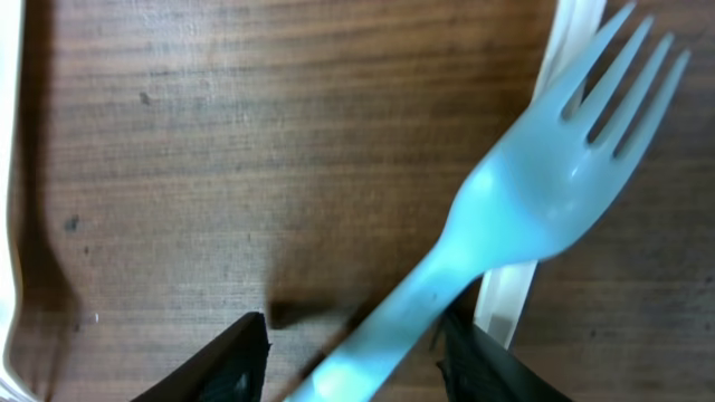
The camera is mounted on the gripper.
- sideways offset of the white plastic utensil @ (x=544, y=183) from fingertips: right 0.04 m
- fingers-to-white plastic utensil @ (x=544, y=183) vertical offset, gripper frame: up 0.04 m
